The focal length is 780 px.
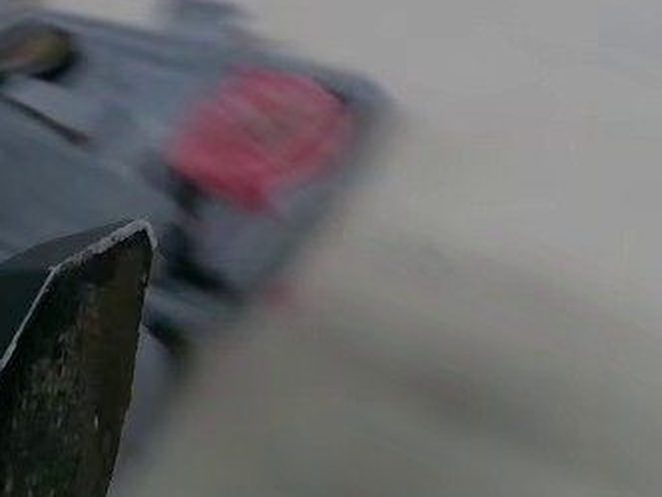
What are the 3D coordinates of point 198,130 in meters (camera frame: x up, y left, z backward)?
(0.044, 0.049, -0.287)

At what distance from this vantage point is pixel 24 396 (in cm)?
6.6

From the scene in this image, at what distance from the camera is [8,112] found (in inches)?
12.77

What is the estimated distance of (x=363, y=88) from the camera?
11.88 inches

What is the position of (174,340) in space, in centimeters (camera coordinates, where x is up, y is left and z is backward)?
(-2.5, 4.4, -22.2)

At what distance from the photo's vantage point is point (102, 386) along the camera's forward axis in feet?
0.274

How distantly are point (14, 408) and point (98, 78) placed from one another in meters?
0.293

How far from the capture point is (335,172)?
27.1 centimetres

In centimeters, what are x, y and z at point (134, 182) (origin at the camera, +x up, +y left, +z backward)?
(2.4, 7.1, -28.2)

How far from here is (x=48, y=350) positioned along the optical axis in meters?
0.070

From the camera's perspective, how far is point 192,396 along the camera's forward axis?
0.719ft

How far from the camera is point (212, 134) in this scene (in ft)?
0.935

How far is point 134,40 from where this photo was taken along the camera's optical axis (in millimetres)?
346
